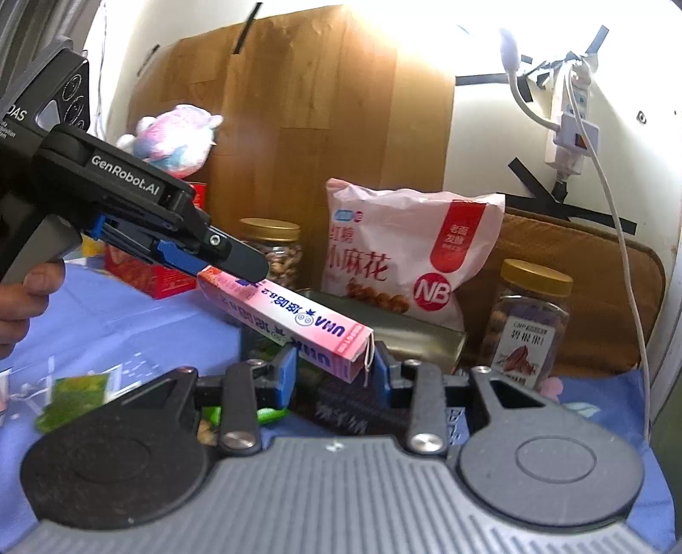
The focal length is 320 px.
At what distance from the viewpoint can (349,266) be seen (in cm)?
40.2

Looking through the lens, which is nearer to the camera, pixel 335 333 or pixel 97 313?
pixel 335 333

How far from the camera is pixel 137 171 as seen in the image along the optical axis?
0.109 m

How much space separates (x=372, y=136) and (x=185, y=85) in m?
0.451

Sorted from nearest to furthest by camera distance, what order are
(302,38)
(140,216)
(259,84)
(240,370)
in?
(240,370)
(140,216)
(302,38)
(259,84)

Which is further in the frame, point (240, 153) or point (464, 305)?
point (240, 153)

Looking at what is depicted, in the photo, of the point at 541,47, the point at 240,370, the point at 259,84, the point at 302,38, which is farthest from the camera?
the point at 259,84

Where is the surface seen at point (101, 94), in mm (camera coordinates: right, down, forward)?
(-684, -531, 621)

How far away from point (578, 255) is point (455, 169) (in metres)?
0.209

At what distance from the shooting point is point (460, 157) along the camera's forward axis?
391 millimetres

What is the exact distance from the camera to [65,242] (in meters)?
0.123

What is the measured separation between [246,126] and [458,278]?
1.430 feet

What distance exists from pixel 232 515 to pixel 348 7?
589 mm

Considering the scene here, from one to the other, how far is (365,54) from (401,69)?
0.063m

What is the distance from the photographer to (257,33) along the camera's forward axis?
1.503 ft

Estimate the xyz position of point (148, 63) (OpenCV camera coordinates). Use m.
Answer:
(-0.492, -0.561, 0.587)

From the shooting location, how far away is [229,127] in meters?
0.521

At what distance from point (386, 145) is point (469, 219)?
0.537ft

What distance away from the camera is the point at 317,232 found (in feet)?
1.595

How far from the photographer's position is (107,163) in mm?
102

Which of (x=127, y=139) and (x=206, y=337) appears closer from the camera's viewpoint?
(x=206, y=337)

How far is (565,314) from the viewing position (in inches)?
10.62

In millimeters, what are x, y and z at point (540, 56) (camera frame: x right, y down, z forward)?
(297, -316, 300)
